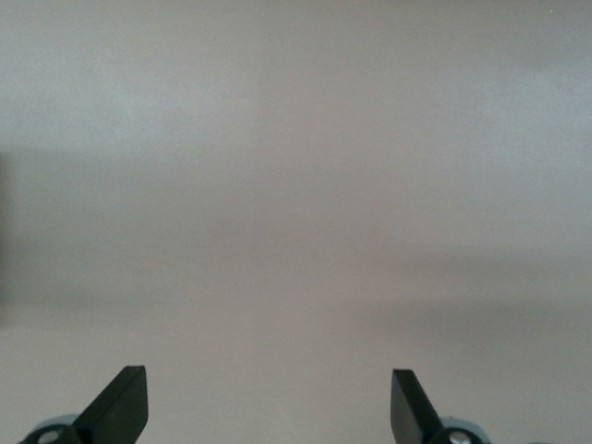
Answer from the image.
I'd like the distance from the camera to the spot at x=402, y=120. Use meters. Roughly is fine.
0.54
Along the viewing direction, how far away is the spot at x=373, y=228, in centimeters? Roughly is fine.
56
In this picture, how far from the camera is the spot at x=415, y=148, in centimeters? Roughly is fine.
54
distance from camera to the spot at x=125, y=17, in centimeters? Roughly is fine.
53
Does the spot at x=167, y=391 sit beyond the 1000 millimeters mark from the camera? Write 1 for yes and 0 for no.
0
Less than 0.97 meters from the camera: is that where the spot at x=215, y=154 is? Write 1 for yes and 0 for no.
1
